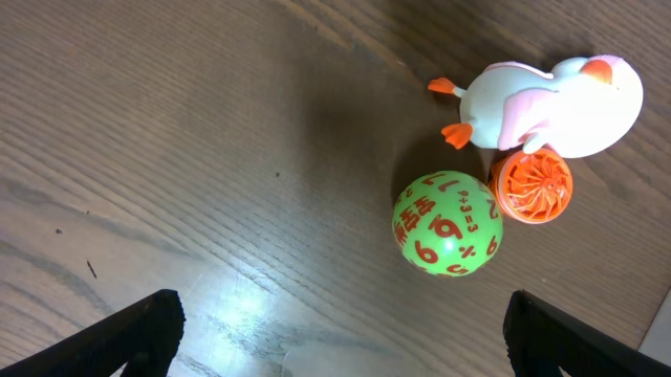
Locate the white duck and estimate the distance from the camera (centimeters). (Use "None" if it's out of view.)
(x=546, y=105), 20.1 cm

Locate an orange ribbed ball with one point. (Use "None" if it's out of view.)
(x=534, y=186)

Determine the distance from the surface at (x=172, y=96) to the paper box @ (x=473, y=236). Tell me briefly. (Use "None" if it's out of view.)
None

